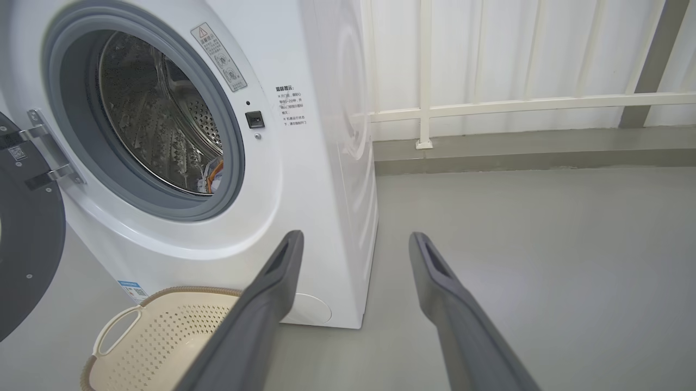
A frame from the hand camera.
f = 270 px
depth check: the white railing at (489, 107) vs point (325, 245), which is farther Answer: the white railing at (489, 107)
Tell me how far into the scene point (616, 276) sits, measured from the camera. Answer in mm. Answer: approx. 556 millimetres
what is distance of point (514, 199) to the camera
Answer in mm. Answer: approx. 874 millimetres
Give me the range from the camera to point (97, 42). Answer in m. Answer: approx. 0.363 metres
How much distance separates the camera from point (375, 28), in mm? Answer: approx. 934 millimetres
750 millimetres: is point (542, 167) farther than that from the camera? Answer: yep
